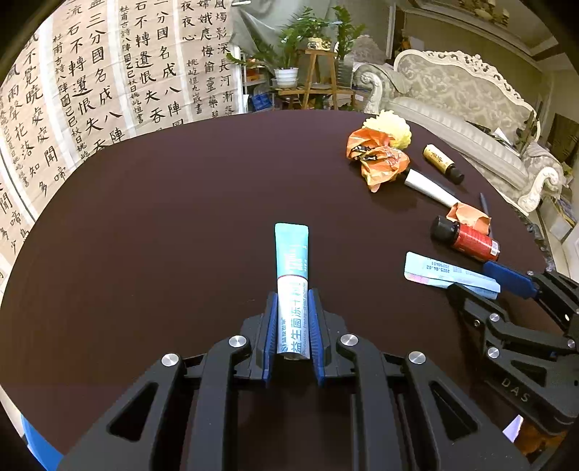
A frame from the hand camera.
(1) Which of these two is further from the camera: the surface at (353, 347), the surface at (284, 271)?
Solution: the surface at (284, 271)
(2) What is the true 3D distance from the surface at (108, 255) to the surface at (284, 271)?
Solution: 15.7 centimeters
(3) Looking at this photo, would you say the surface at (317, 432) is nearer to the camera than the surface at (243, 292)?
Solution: yes
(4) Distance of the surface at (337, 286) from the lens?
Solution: 13.5 centimeters
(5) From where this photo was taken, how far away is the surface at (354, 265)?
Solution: 14.5 centimeters
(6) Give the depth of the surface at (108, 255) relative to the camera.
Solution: 14.5 centimeters
